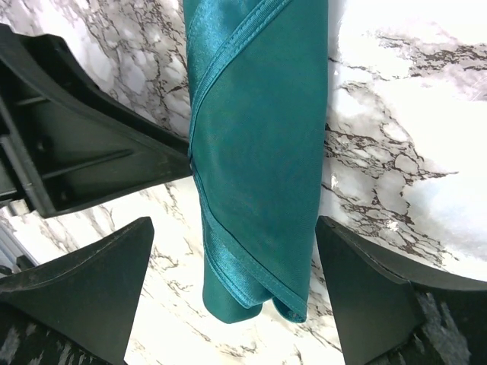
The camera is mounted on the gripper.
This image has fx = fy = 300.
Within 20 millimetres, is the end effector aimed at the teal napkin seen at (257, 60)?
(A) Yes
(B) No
B
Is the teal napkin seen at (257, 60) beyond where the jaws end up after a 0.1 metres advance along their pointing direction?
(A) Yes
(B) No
B
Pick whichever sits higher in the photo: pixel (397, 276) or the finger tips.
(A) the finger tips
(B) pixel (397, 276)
A
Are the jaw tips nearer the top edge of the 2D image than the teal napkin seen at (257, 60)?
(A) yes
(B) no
B
